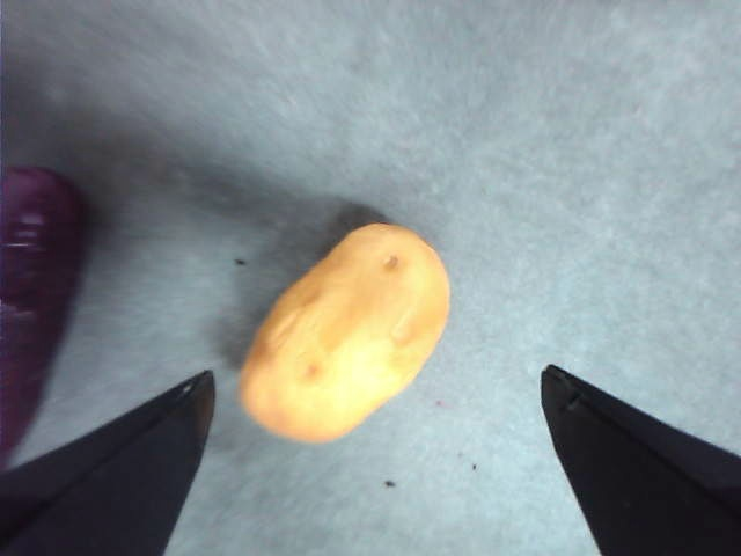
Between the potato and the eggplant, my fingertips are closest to the potato.
